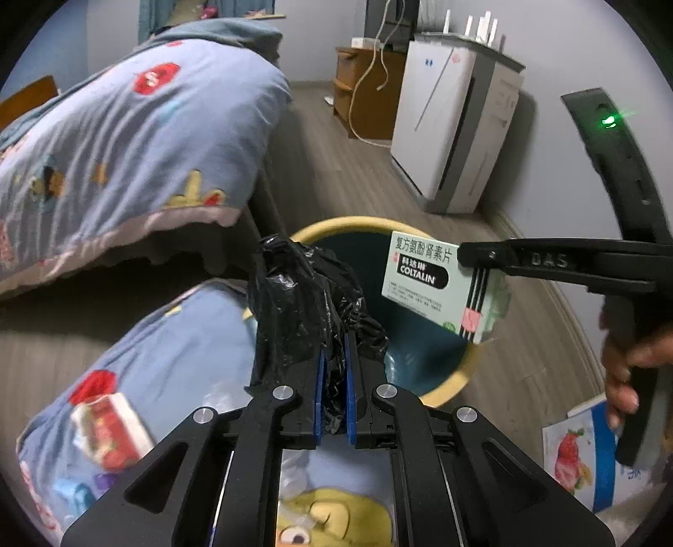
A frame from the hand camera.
how far away is point (305, 190) from the camera in this shot
~0.858 m
Along the camera's viewing axis, how much farther is point (342, 207) than point (362, 470)?
~0.622 m
What's the camera's distance to point (314, 488)?
~0.171 m
depth of point (479, 231)
~0.803 m
In three-dimensional space, how far apart are point (479, 231) and point (305, 190)?
~0.629 m
